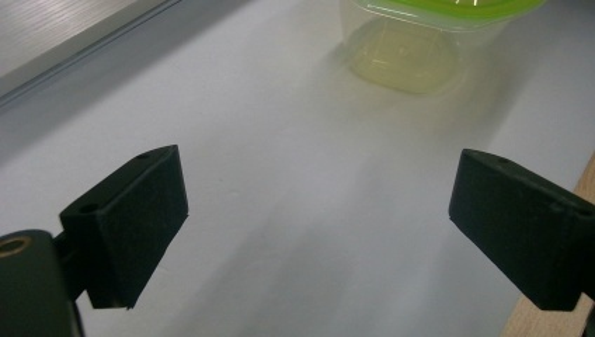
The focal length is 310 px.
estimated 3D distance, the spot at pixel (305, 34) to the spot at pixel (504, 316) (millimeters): 188
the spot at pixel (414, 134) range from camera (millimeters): 164
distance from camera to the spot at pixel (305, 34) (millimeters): 205
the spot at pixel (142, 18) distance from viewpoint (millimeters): 211
